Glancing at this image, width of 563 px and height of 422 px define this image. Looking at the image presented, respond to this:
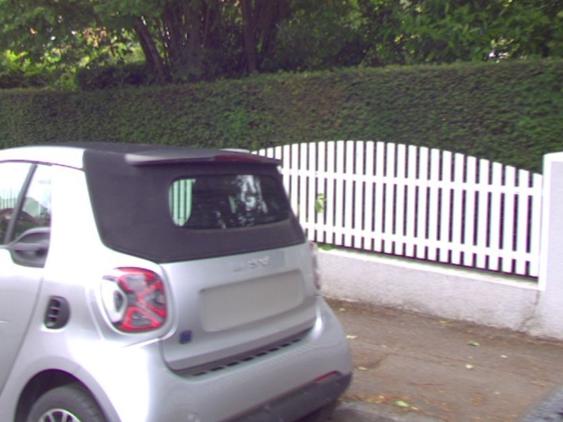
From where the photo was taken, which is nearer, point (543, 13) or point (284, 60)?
point (543, 13)

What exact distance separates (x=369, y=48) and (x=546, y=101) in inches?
140

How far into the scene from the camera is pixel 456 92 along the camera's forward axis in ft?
18.9

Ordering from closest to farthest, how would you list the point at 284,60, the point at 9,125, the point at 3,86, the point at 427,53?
1. the point at 427,53
2. the point at 284,60
3. the point at 9,125
4. the point at 3,86

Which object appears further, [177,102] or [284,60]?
[284,60]

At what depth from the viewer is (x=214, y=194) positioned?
2.93 meters

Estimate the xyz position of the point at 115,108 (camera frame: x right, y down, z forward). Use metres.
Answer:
(-2.17, -1.30, 8.54)

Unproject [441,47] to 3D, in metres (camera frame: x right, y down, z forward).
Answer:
(1.72, -1.72, 7.22)

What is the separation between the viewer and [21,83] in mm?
12661

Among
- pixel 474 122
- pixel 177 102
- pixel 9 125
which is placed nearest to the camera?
pixel 474 122

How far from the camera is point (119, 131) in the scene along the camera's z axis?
8.57m

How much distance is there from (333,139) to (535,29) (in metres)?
2.32

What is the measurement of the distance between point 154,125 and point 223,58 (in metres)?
2.01

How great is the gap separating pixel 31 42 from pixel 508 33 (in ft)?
18.4

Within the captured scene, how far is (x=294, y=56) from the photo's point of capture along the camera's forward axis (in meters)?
8.90

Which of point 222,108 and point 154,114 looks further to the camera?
point 154,114

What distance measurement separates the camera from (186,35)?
8843mm

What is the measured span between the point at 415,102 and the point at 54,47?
5665mm

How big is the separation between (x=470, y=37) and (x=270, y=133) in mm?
2297

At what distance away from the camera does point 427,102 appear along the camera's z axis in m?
5.91

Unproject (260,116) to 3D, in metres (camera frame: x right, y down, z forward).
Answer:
(-0.23, -0.98, 7.06)

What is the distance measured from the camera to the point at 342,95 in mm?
6397

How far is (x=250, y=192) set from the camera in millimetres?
3120
